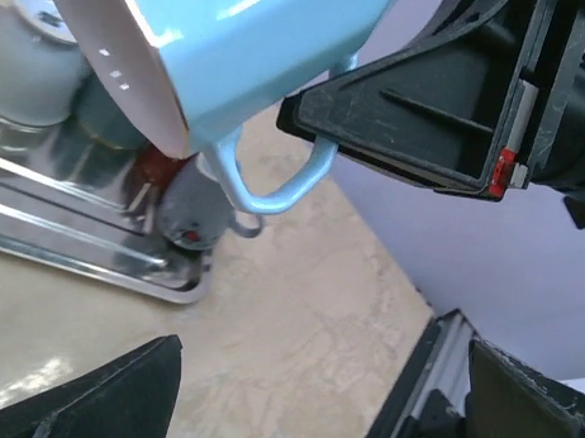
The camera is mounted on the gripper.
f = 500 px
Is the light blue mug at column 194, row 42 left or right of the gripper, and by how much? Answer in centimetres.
Left by 3.0 centimetres
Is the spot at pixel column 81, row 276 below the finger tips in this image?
No
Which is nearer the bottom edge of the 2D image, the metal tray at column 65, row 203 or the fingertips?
The fingertips
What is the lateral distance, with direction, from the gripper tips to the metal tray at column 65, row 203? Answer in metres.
Left by 0.237 metres
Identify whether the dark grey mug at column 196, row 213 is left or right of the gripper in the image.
Left
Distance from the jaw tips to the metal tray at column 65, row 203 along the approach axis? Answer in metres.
~0.245 metres
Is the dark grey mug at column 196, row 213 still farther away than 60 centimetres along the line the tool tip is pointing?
No
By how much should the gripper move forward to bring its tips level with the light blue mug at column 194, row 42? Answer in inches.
~1.7 inches
